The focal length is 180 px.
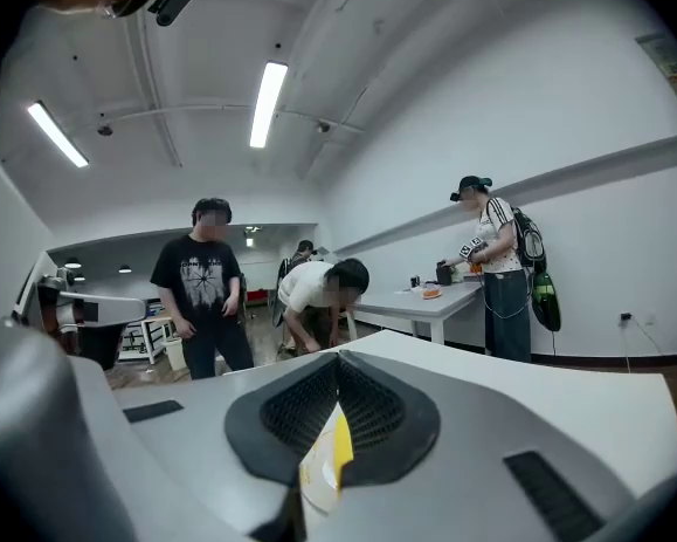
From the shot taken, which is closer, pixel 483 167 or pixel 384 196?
pixel 483 167

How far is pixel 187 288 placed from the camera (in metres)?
0.887

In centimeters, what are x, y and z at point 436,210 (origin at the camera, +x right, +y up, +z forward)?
(99.7, 61.1, 160.2)

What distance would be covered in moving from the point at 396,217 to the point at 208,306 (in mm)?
2090

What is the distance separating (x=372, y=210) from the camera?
7.910ft

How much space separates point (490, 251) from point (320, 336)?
127.2 cm

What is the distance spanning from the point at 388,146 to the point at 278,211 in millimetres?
2235

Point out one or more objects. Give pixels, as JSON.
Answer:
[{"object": "yellow cob", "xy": [338, 446]}]

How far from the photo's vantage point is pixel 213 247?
1.016m

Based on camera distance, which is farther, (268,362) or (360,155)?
(360,155)

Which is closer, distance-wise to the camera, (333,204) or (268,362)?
(268,362)

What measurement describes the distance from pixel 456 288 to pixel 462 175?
1030mm

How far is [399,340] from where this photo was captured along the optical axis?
1.913 feet

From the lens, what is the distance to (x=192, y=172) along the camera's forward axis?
236.7cm

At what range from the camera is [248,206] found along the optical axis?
2906mm

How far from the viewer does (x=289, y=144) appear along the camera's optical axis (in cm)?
255.6

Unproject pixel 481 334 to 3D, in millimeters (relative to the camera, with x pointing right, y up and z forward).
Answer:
(1404, -636, 1428)

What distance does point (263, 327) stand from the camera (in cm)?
382.1
